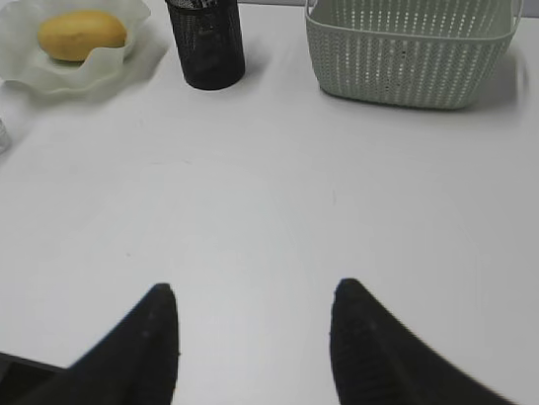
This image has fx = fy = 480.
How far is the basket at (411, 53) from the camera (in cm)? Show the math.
Actual size ≈ 18.0 cm
Edge pixels: (310, 54), (502, 54)
Apparent size = 502 - 310 = 192 px
Distance from the camera = focal length · actual size / apparent size = 480 · 18.0 / 192 = 45.0 cm
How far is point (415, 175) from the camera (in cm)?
45.3
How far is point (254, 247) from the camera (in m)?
0.42
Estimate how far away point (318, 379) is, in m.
0.34
